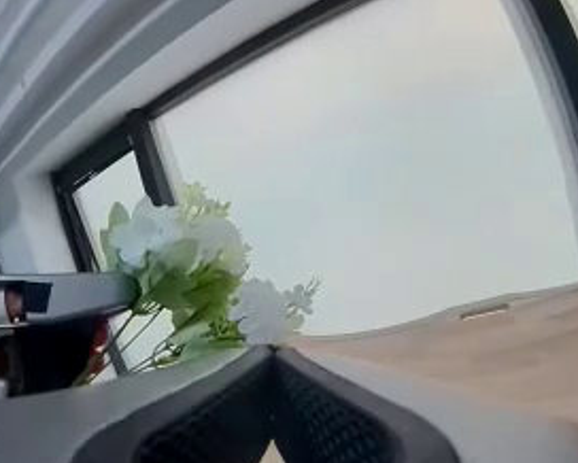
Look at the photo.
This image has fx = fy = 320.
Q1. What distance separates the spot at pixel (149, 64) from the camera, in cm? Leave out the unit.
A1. 100.9

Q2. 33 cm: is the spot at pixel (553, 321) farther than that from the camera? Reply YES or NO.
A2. YES.

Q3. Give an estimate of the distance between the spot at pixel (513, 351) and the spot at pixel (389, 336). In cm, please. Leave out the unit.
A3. 30.6

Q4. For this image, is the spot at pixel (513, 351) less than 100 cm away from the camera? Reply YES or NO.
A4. YES.

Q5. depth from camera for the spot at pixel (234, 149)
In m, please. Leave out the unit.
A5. 1.307

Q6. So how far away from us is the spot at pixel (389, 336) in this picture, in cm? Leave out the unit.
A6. 79.8

